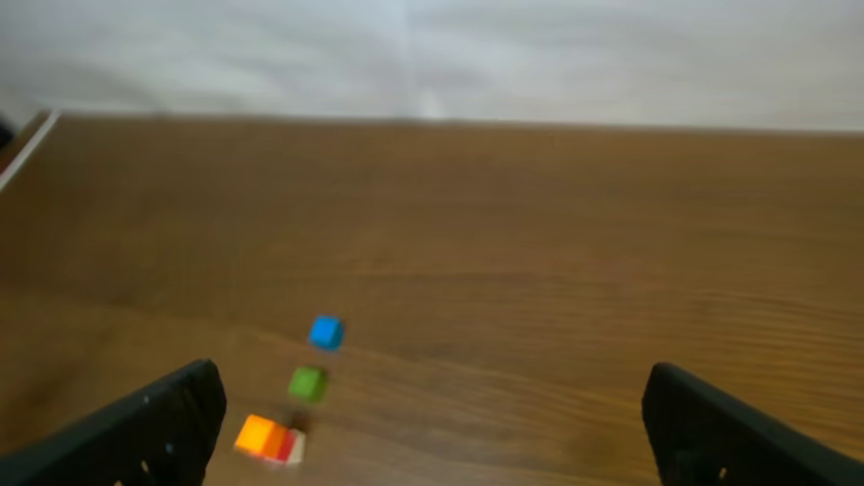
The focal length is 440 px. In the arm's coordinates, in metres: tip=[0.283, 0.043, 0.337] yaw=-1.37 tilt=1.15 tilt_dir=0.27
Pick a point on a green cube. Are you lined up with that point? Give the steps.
Green cube: pixel (307, 385)
Spot straight below the gripper: below the picture
Offset right in the picture ≈ -0.180 m
Offset up in the picture ≈ 0.123 m
Picture right, in the arm's axes = (cos(yaw), sin(yaw)) = (cos(-1.37), sin(-1.37)) = (0.199, -0.980)
Picture up, in the arm's axes = (-sin(yaw), cos(yaw)) = (0.980, 0.199)
Move = offset right * picture right + offset up * picture up = -0.180 * (0.199, -0.980) + 0.123 * (0.980, 0.199) = (0.085, 0.201) m
New position = tip + move = (0.283, 0.043) + (0.085, 0.201) = (0.368, 0.244) m
Length of the move = sqrt(0.085^2 + 0.201^2) = 0.218 m
Lined up (within 0.02 m)? 0.218 >= 0.02, so no
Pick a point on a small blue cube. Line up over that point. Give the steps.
Small blue cube: pixel (328, 331)
Spot straight below the gripper: below the picture
Offset right in the picture ≈ -0.167 m
Offset up in the picture ≈ 0.184 m
Picture right, in the arm's axes = (cos(yaw), sin(yaw)) = (cos(-1.37), sin(-1.37)) = (0.199, -0.980)
Picture up, in the arm's axes = (-sin(yaw), cos(yaw)) = (0.980, 0.199)
Move = offset right * picture right + offset up * picture up = -0.167 * (0.199, -0.980) + 0.184 * (0.980, 0.199) = (0.147, 0.200) m
New position = tip + move = (0.283, 0.043) + (0.147, 0.200) = (0.430, 0.243) m
Length of the move = sqrt(0.147^2 + 0.200^2) = 0.248 m
Lined up before moving (within 0.02 m)? 0.248 >= 0.02, so no
